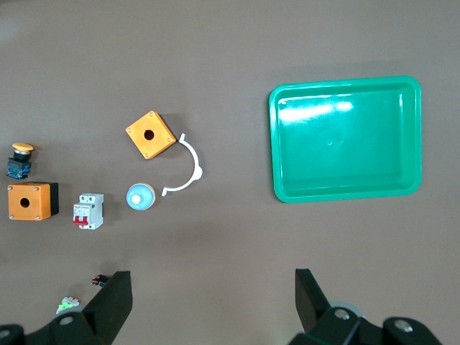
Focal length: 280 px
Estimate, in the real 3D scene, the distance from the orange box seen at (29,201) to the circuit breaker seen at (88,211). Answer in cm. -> 13.1 centimeters
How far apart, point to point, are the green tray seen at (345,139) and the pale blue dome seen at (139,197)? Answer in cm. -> 48.8 centimeters
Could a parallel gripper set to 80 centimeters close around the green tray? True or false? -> True
